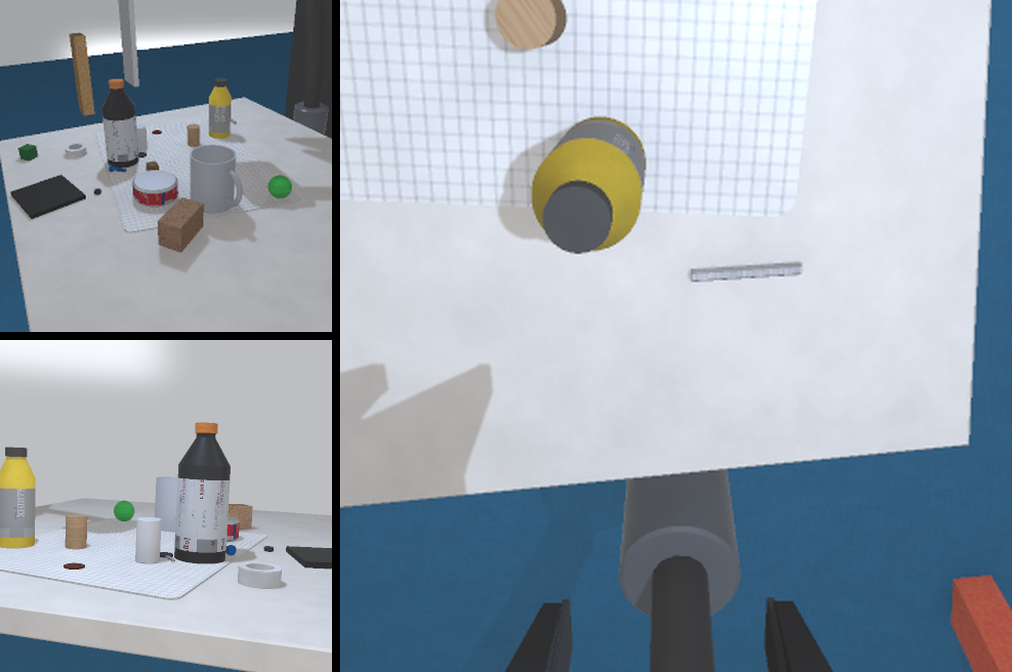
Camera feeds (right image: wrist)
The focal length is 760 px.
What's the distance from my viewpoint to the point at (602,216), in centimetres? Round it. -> 33 cm from the camera.
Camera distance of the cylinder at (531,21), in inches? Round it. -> It's about 15 in away.
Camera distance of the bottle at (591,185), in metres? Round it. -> It's 0.34 m away.
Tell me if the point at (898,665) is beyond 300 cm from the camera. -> No.
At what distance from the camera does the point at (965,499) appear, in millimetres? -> It's about 1390 mm away.
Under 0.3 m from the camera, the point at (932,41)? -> No.
